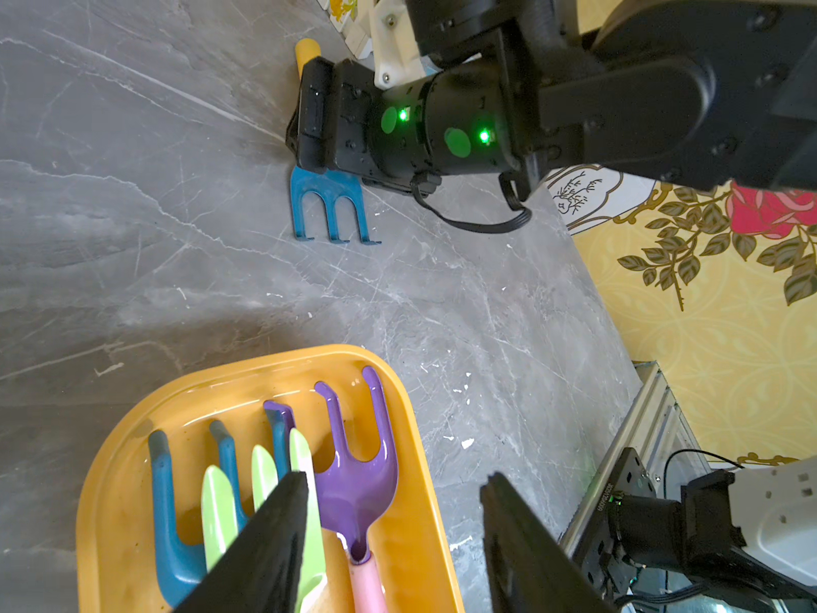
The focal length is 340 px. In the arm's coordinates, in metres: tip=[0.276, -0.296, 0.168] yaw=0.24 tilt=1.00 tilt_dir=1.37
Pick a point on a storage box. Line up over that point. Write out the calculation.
Storage box: pixel (237, 370)
Spot straight below the gripper: (251, 469)
Error right in the picture ≈ -0.027 m
Error up in the picture ≈ 0.046 m
Picture right, in the arm's axes = (cos(yaw), sin(yaw)) = (cos(0.24), sin(0.24)) = (0.971, 0.238)
Picture up, in the arm's axes = (-sin(yaw), cos(yaw)) = (-0.238, 0.971)
Move = error right * picture right + error up * picture up = -0.027 * (0.971, 0.238) + 0.046 * (-0.238, 0.971) = (-0.037, 0.038) m
Goal = tip + move = (0.276, -0.296) + (-0.037, 0.038) = (0.239, -0.258) m
Length of the move = sqrt((-0.037)^2 + 0.038^2) = 0.053 m
Lined up to begin with (within 0.02 m)? 0.053 >= 0.02, so no
